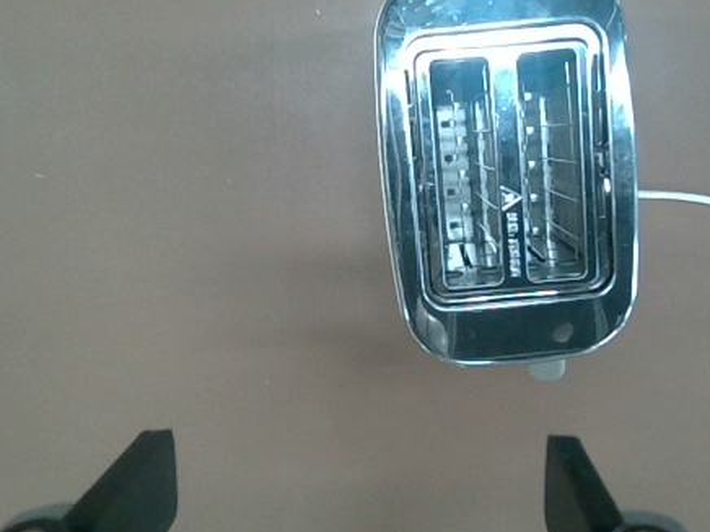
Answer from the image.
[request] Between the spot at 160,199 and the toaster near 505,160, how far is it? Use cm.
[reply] ~33.9 cm
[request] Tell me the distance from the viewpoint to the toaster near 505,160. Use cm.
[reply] ~37.5 cm
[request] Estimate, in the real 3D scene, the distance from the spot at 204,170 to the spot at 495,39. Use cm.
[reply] ~31.2 cm
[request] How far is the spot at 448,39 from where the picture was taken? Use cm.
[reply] ~35.9 cm
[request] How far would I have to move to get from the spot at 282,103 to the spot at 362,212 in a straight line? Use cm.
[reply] ~12.0 cm
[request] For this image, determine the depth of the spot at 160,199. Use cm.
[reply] ~58.4 cm
